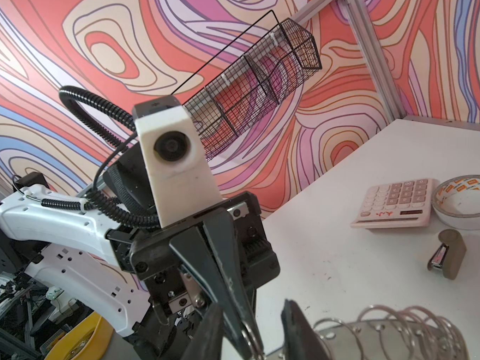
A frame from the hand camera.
> If you push the pink calculator sideways from its left side, as seen from the camera, does it move away from the gripper or toward the gripper?
away from the gripper
> Splitting the image down the middle, would the left piece hold more or less of the pink calculator than the right piece?
less
